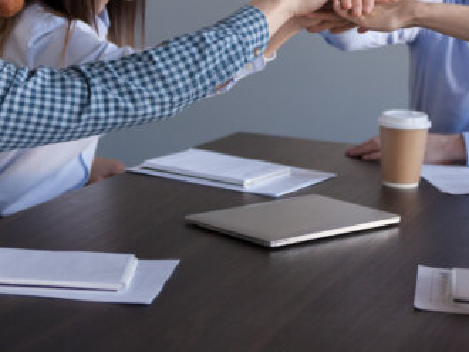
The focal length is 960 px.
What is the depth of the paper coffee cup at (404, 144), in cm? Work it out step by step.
Opposite edges: (404, 109), (404, 189)
Actual size ~ 14.7 cm
Size in pixels = 189 - 109 = 80 px
Depth = focal length * actual size / size in pixels = 960 * 14.7 / 80 = 176.4 cm
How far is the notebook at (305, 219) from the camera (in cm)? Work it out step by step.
Opposite edges: (186, 217), (399, 222)
Actual size ~ 33.5 cm
Size in pixels = sqrt((399 - 186)**2 + (222 - 217)**2) = 213 px
Depth = focal length * actual size / size in pixels = 960 * 33.5 / 213 = 151.0 cm
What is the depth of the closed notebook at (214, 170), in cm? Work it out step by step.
Opposite edges: (139, 166), (290, 170)
Actual size ~ 29.1 cm
Size in pixels = sqrt((290 - 139)**2 + (170 - 166)**2) = 151 px
Depth = focal length * actual size / size in pixels = 960 * 29.1 / 151 = 185.0 cm
